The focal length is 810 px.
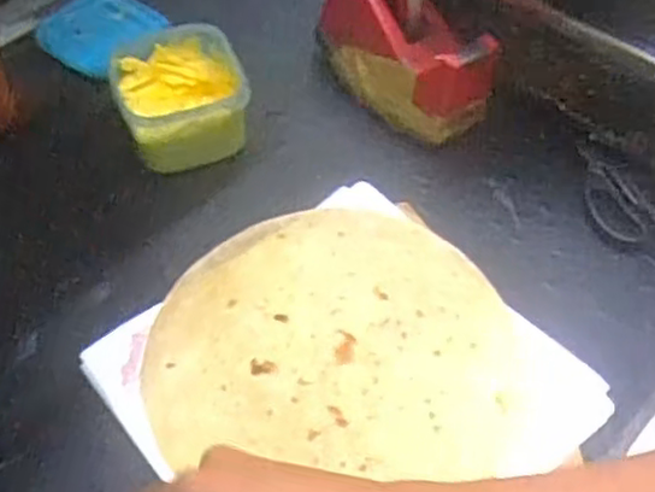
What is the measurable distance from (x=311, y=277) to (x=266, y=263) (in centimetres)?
3.6

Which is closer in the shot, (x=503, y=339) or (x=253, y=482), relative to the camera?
(x=253, y=482)

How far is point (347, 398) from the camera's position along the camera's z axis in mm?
535

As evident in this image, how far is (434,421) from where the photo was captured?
52.4 cm

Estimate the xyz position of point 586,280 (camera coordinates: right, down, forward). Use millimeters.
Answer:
(187, 25, 588)

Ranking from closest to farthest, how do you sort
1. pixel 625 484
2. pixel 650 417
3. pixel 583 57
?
pixel 625 484
pixel 650 417
pixel 583 57

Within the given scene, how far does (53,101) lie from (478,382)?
41.7 cm

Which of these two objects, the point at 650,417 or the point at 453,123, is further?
the point at 453,123

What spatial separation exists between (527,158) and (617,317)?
142 millimetres

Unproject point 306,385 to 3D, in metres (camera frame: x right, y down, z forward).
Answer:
(-0.014, 0.092, 0.540)

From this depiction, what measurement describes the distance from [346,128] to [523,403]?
272mm

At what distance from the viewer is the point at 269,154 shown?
2.156 ft

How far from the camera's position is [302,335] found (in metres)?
0.56

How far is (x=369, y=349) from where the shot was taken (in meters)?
0.56

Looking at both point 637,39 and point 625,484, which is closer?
point 625,484

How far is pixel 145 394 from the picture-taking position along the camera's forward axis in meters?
0.54

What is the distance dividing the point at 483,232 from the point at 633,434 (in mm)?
178

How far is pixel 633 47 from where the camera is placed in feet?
1.93

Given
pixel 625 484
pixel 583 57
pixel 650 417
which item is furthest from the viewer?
pixel 583 57

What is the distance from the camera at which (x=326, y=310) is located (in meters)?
0.57

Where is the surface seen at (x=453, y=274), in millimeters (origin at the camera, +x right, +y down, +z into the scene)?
(91, 20, 587)

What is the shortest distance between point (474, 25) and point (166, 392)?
0.36m

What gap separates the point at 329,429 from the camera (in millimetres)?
520
